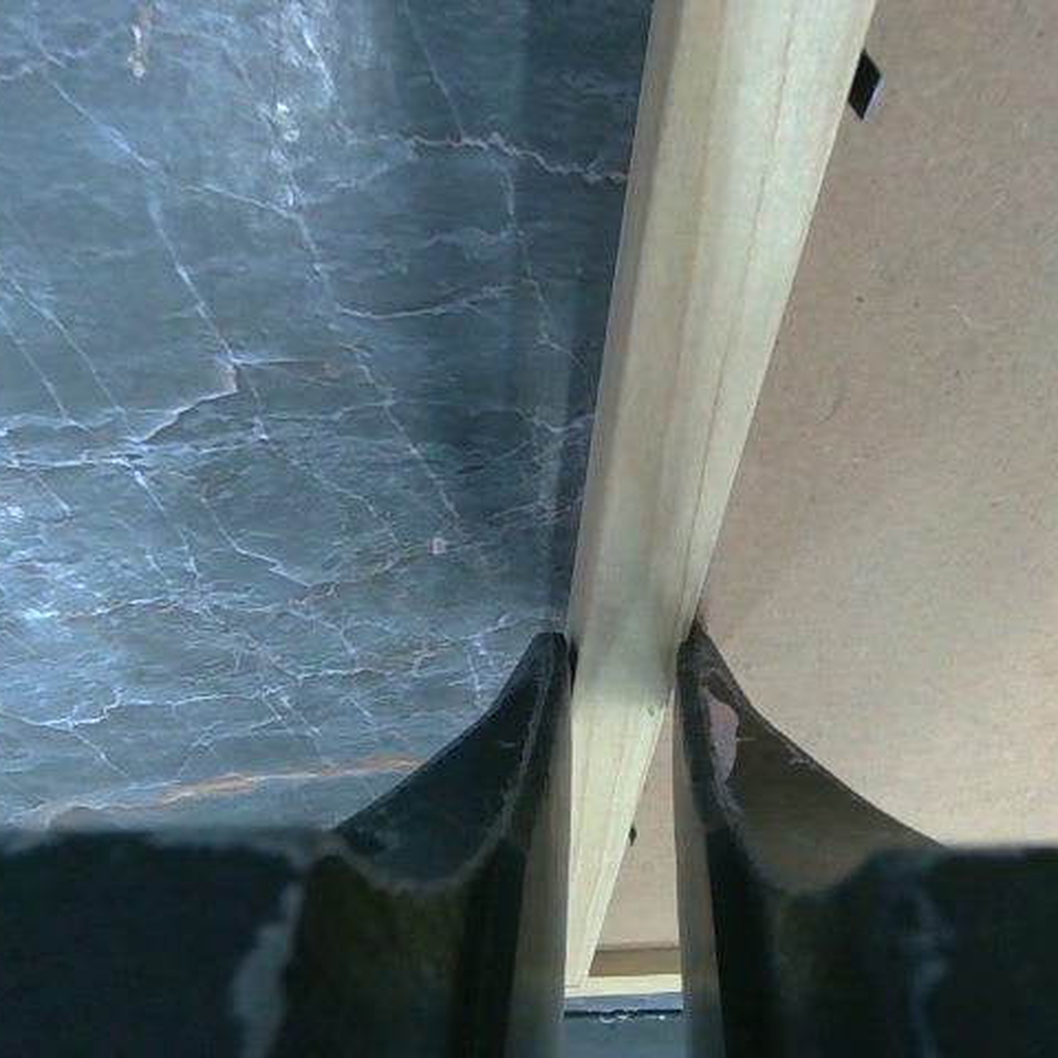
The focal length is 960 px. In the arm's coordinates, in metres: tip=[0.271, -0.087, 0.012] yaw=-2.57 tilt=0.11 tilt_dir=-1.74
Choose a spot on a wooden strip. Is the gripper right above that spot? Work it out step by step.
Wooden strip: pixel (748, 56)
Where the gripper would land: (624, 650)
Error right in the picture ~ 0.012 m
Error up in the picture ~ 0.089 m
Picture right, in the arm's axes = (cos(yaw), sin(yaw)) = (cos(-2.57), sin(-2.57)) = (-0.841, -0.541)
Picture up, in the arm's axes = (-sin(yaw), cos(yaw)) = (0.541, -0.841)
Move = error right * picture right + error up * picture up = 0.012 * (-0.841, -0.541) + 0.089 * (0.541, -0.841) = (0.038, -0.081) m
New position = tip + move = (0.271, -0.087) + (0.038, -0.081) = (0.309, -0.168) m
Distance to move = sqrt(0.038**2 + (-0.081)**2) = 0.089 m
Lined up (within 0.02 m)? 0.089 >= 0.02, so no
